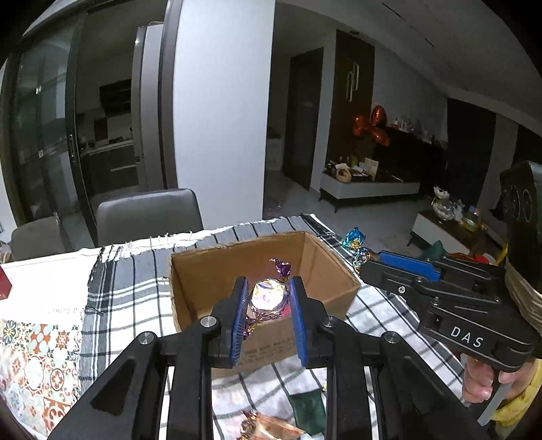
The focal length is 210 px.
what is distance between the spot at pixel <311, 178> and the spot at pixel <267, 397>
Measure in metres. Digits only. Answer: 2.79
Could you estimate how far the spot at pixel <311, 178> is from the camera in metres? Digits only. Answer: 2.83
Need depth of the spot at pixel <221, 267> from the camera. Measure in metres. Digits only. Answer: 0.32
Give me the range from the camera to the spot at pixel <289, 180>. Measure in metres. Digits only. Answer: 3.32
